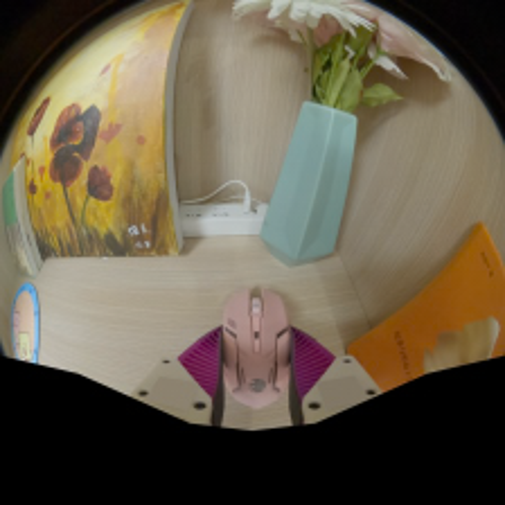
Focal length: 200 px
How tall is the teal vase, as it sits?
I'd say 194 mm.

